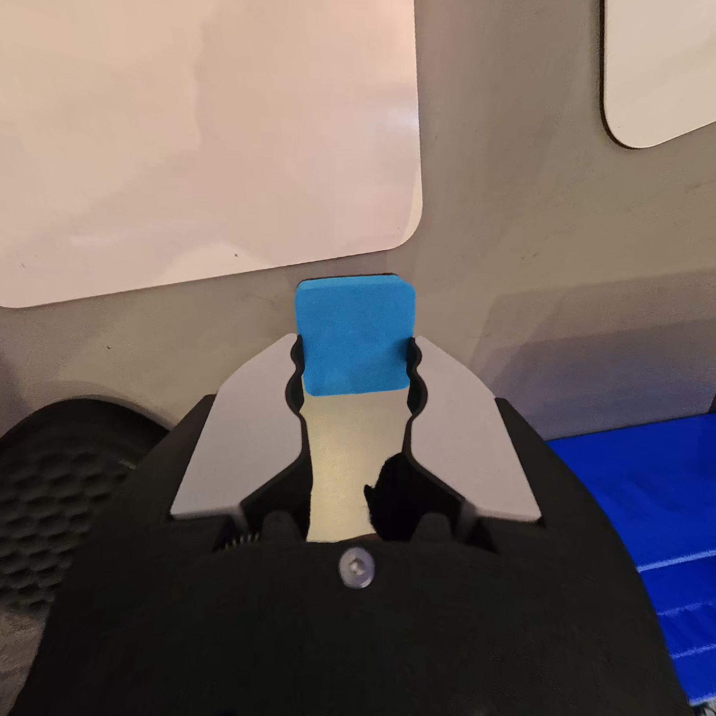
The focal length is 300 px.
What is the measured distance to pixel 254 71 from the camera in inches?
5.06

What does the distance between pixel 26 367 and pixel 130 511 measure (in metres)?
0.171

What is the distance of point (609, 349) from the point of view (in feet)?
0.712

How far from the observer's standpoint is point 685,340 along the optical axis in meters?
0.224

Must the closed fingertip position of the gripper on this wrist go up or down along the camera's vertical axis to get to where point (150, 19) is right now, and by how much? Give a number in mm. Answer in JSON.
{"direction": "up", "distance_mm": 125}

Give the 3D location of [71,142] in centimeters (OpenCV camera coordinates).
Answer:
(-12.3, -9.2, 12.9)

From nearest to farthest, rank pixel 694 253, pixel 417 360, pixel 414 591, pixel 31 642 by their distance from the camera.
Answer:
pixel 414 591 < pixel 417 360 < pixel 694 253 < pixel 31 642

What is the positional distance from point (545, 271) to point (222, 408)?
0.644 feet

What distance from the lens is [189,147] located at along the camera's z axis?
0.135m

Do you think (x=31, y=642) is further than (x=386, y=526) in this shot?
Yes

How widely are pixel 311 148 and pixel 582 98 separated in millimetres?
139

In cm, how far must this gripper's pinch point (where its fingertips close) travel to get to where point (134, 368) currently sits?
13.1

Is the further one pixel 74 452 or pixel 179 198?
pixel 74 452

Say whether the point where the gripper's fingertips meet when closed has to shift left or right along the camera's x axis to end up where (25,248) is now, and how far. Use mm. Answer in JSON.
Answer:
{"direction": "left", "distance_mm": 156}

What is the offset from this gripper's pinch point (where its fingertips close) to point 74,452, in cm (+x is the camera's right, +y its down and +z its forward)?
(-16.1, 6.2, 2.7)

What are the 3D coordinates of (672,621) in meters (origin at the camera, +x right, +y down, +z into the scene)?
(0.291, 0.243, 0.278)

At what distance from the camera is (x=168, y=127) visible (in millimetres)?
132

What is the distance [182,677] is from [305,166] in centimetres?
17.1

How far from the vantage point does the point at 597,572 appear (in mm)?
53

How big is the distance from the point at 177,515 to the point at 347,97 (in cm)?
17.2

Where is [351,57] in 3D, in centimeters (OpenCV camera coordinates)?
(-0.3, -13.2, 13.1)

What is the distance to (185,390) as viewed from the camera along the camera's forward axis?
0.182 m

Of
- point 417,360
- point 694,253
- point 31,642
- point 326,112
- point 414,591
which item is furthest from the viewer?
point 31,642

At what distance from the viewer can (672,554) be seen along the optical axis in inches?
5.85

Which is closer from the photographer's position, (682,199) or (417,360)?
(417,360)

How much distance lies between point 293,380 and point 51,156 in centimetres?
14.9

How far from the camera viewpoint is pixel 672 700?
41 millimetres
